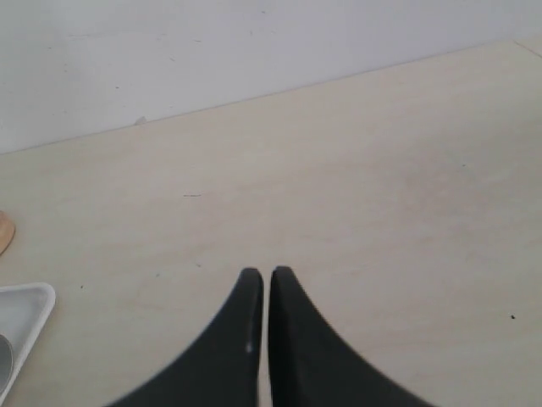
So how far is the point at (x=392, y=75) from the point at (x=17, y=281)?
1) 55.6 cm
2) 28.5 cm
1
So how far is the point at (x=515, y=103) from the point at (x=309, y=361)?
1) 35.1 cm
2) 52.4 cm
2
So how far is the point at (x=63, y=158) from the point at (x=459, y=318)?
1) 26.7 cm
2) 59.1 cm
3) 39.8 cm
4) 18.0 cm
2
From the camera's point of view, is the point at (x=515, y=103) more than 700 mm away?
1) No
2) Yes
1
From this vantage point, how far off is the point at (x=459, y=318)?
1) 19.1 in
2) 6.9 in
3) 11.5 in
3
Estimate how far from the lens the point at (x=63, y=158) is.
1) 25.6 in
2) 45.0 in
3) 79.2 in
1
